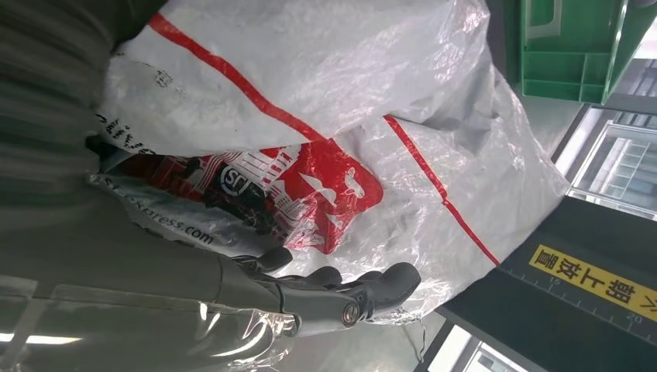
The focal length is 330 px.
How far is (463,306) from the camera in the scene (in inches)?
11.02

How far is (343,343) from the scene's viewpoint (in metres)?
0.386

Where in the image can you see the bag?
[325,100]
